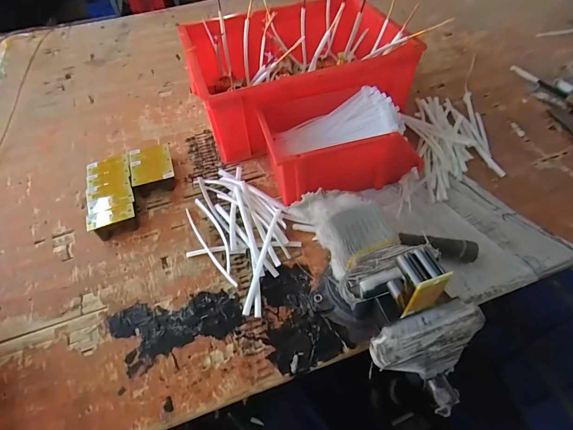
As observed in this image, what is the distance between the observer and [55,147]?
714 millimetres

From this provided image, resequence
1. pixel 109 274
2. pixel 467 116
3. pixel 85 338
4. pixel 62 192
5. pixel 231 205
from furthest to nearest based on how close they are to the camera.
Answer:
pixel 467 116
pixel 62 192
pixel 231 205
pixel 109 274
pixel 85 338

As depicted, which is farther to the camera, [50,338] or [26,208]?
[26,208]

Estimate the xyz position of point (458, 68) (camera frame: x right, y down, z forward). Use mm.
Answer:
(439, -374, 869)

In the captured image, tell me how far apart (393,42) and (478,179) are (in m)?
0.296

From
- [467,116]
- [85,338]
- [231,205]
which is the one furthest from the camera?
[467,116]

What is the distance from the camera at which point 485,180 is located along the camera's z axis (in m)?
0.619

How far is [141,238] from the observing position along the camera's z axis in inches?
21.55

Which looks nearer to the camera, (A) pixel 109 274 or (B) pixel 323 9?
(A) pixel 109 274

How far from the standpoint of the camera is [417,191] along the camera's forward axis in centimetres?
58.2

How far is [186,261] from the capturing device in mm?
515

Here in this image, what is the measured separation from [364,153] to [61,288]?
0.491m

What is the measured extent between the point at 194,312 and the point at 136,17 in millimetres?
1157

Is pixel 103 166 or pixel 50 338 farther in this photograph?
pixel 103 166

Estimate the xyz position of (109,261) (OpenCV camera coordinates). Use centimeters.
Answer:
(-27.1, 7.1, 52.0)

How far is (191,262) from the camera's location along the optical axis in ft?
1.684

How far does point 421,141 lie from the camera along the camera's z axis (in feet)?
2.199

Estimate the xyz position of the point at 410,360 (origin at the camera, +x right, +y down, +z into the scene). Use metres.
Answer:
(0.111, 0.130, 0.303)

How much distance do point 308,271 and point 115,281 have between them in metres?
0.282

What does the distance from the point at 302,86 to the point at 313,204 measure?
0.780 ft

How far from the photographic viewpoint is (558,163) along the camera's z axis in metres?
0.661

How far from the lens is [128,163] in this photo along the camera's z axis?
2.032 feet

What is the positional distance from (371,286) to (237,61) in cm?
61.8
